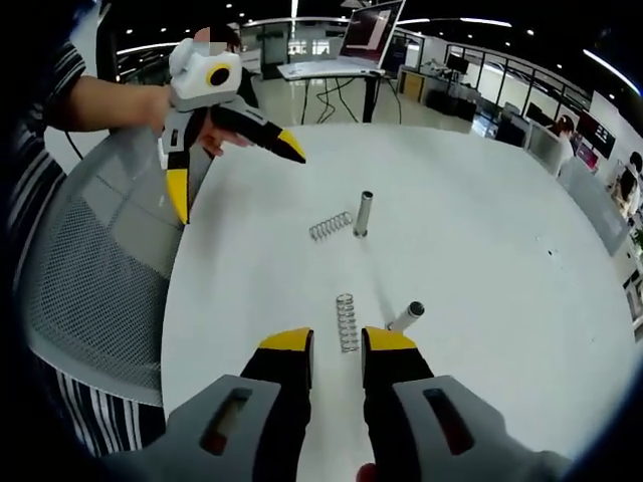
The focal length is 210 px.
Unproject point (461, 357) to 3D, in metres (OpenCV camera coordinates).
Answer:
(0.124, 0.111, 0.147)

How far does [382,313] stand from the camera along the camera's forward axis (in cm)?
18.2

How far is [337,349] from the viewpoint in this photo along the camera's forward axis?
0.527ft

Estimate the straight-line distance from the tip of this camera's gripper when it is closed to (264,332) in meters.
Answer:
0.08

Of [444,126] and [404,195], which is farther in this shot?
[444,126]

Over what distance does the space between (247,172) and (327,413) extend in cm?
35.4

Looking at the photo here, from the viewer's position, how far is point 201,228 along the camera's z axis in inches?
9.76

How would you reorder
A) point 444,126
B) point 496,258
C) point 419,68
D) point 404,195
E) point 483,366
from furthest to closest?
point 419,68, point 444,126, point 404,195, point 496,258, point 483,366

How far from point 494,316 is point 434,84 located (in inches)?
190.85

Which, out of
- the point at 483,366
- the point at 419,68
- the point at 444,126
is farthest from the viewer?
the point at 419,68

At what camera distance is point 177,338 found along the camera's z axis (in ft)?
0.50

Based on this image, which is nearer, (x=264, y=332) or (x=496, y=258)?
(x=264, y=332)

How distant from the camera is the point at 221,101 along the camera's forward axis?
181 mm

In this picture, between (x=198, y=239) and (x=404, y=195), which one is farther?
(x=404, y=195)

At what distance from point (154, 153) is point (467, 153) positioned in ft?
2.27

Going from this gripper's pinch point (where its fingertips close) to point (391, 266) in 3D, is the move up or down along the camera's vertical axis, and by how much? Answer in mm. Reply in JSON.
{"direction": "up", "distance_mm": 32}

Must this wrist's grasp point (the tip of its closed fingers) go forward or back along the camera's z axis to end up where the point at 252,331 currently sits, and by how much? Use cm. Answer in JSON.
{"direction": "forward", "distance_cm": 4.2}

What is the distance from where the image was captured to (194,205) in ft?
0.92

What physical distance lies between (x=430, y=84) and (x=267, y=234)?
483.5 centimetres

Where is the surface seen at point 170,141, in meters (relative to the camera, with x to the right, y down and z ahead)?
(-0.148, -0.091, 0.143)

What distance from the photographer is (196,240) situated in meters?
0.23

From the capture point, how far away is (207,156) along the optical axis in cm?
36.4

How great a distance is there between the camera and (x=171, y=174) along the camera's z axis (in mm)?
139

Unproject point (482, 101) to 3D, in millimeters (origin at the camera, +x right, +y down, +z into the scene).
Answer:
(3486, -3096, 3110)

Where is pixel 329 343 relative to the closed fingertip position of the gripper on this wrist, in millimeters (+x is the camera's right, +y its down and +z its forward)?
(-4, 27, 39)

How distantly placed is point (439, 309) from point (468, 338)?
46 mm

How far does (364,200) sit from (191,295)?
204 mm
